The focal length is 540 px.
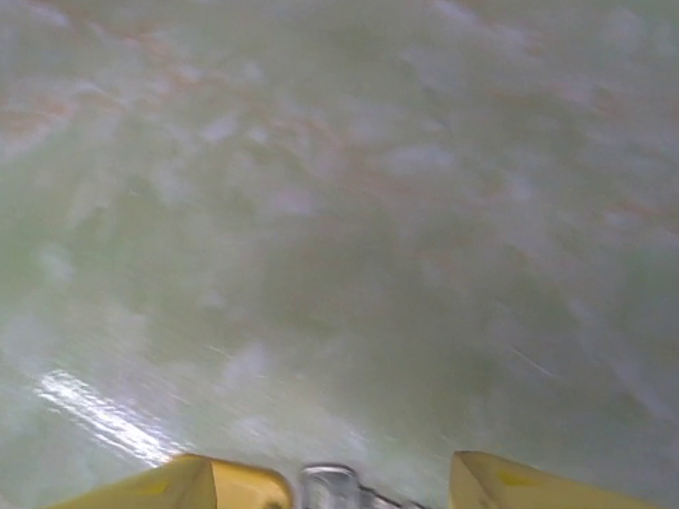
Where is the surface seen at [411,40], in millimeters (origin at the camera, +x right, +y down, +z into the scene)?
(26, -76, 195)

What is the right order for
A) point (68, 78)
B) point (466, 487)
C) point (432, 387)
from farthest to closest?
point (68, 78) > point (432, 387) > point (466, 487)

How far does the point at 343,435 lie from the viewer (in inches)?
7.14

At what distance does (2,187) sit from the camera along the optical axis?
19.9 centimetres

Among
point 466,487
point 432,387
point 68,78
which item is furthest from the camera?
point 68,78

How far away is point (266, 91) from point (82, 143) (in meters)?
0.072

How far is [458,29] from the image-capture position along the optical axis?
19.4cm

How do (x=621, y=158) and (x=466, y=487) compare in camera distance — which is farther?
(x=621, y=158)

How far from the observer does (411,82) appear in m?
0.193

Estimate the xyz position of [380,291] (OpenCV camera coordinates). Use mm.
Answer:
(14, 13, 186)

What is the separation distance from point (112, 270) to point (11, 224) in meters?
0.044

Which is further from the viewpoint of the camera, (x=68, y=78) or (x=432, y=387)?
(x=68, y=78)

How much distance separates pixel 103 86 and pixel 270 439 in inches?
5.66

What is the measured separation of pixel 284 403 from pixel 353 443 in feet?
0.089

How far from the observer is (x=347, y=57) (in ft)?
0.642

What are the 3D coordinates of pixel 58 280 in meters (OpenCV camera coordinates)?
(-0.103, 0.009, 0.194)

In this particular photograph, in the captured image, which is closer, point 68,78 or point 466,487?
point 466,487

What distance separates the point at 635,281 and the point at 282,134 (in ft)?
0.427

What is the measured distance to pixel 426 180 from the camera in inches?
7.44

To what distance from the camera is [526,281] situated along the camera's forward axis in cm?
18.3

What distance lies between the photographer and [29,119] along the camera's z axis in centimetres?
20.1

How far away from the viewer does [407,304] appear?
185 millimetres

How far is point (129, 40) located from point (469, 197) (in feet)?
0.456
